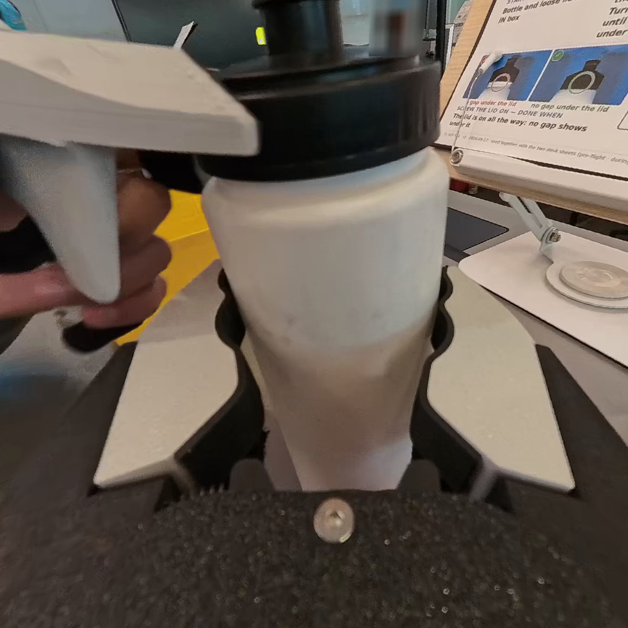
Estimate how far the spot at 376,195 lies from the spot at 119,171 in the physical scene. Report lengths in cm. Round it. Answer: About 11 cm
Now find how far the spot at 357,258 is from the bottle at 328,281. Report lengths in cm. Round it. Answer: About 1 cm
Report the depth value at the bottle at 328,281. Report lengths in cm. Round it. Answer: About 8 cm
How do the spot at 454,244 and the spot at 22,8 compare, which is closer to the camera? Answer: The spot at 454,244
